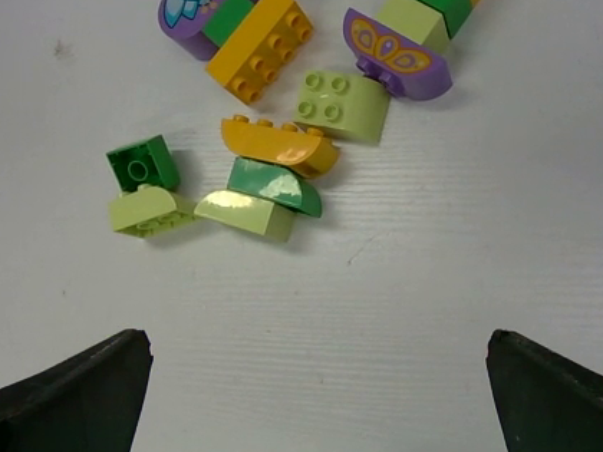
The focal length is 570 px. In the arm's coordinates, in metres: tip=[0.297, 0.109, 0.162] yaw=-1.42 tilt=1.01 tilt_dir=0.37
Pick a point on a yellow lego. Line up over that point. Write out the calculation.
Yellow lego: pixel (270, 35)
Where the gripper would land: (420, 335)
Offset right in the picture ≈ -0.074 m
Offset up in the picture ≈ 0.169 m
Picture right, in the arm's axes = (cos(yaw), sin(yaw)) = (cos(-1.42), sin(-1.42)) = (0.150, -0.989)
Picture up, in the arm's axes = (-sin(yaw), cos(yaw)) = (0.989, 0.150)
Move = offset right · picture right + offset up · picture up = -0.074 · (0.150, -0.989) + 0.169 · (0.989, 0.150) = (0.156, 0.099) m
Target = tip + move = (0.297, 0.109) + (0.156, 0.099) = (0.453, 0.208) m
Length of the move = √(0.156² + 0.099²) = 0.185 m
Lined up before the move (within 0.02 m)? 0.185 ≥ 0.02, so no
